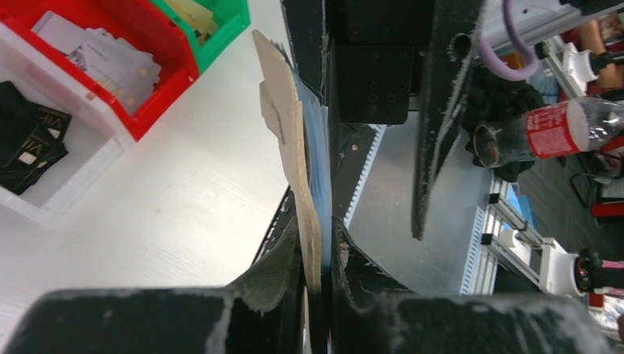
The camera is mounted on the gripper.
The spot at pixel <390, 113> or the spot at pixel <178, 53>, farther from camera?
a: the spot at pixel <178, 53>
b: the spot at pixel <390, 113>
a
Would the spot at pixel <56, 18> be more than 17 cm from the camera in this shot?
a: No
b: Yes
b
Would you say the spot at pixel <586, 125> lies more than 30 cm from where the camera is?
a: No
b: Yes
b
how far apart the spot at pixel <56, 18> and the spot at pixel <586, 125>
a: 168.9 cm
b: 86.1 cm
b
